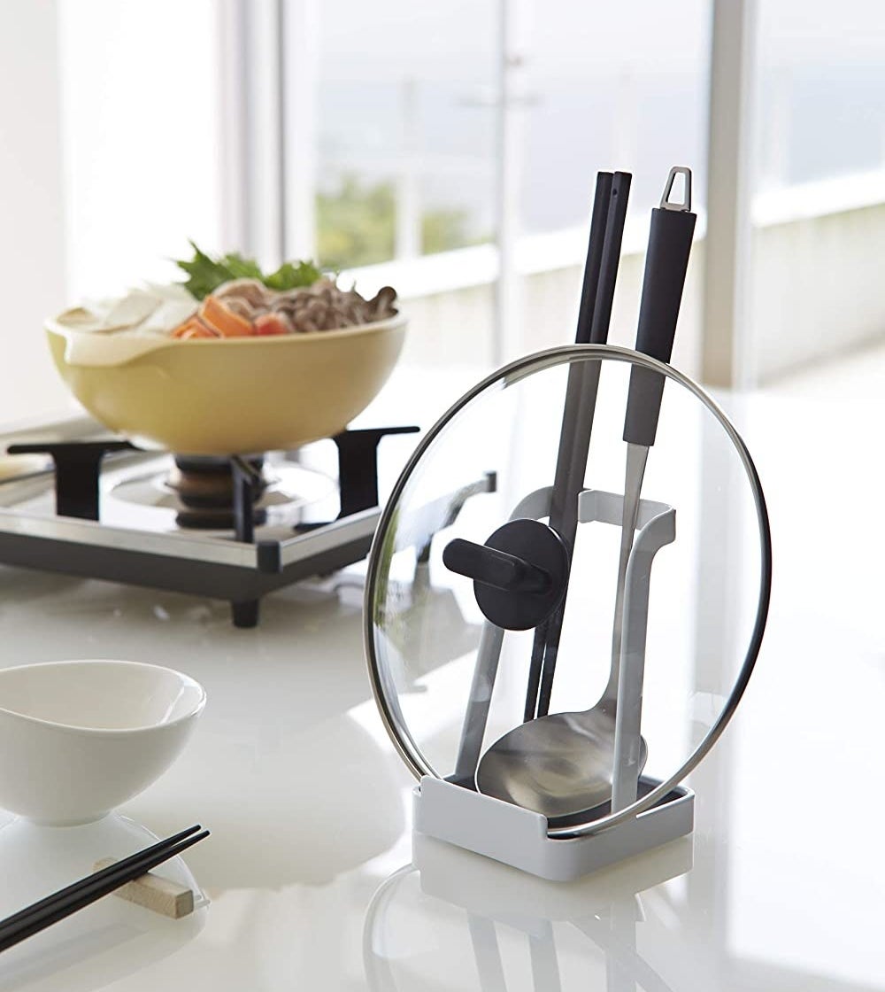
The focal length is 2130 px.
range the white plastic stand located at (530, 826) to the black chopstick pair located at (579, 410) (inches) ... 7
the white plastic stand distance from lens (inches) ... 35
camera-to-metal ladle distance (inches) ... 35
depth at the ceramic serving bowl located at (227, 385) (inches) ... 50
